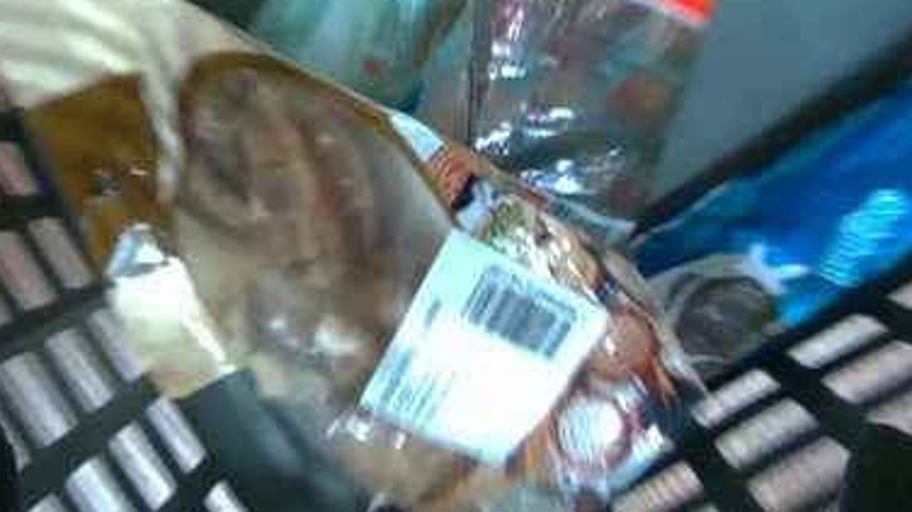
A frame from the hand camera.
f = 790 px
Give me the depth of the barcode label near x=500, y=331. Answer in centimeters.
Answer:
19.0 cm.
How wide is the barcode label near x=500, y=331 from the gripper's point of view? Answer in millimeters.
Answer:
42 mm.
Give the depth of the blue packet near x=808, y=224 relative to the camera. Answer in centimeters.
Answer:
23.3 cm.
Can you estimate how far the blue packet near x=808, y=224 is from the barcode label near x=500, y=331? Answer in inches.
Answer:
4.3 in.
